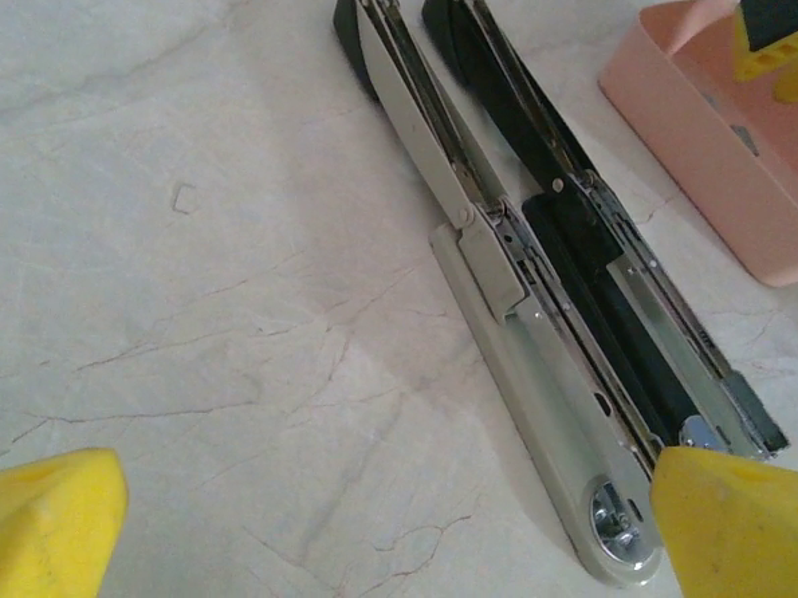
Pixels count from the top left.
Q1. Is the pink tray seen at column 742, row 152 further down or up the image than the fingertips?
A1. Up

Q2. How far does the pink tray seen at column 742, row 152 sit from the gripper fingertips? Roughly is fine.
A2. 11 in

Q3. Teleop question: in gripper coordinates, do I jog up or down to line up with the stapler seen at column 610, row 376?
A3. Down

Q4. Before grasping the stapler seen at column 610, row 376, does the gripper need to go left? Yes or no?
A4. No

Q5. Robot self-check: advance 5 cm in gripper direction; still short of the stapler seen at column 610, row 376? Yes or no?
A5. Yes

